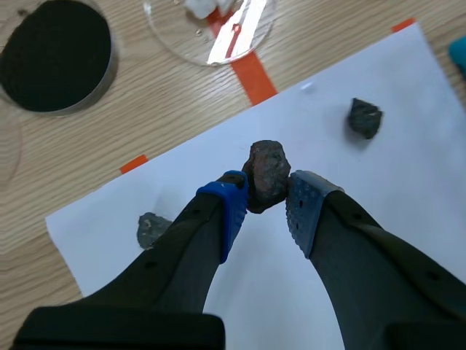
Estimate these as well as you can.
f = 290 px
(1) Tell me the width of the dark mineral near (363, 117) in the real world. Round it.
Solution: Looks like 2 centimeters.
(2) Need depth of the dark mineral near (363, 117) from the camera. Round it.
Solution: Depth: 18 centimeters.
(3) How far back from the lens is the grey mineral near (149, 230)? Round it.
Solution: It's 17 centimeters away.
